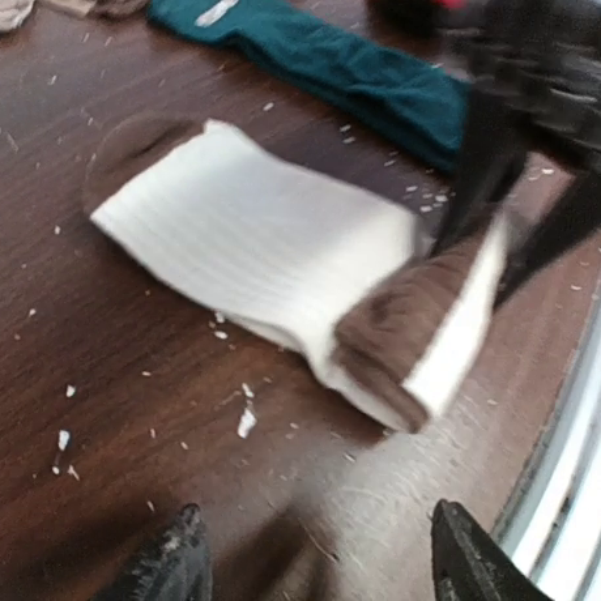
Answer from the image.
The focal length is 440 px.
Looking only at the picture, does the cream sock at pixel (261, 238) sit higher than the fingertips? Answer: yes
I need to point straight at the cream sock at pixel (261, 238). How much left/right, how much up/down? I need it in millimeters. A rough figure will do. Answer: left: 22 mm, then up: 40 mm
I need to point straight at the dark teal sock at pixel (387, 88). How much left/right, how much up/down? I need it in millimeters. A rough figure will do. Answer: right: 36 mm, then up: 100 mm
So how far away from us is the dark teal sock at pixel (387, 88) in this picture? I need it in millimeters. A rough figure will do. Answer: 225 mm
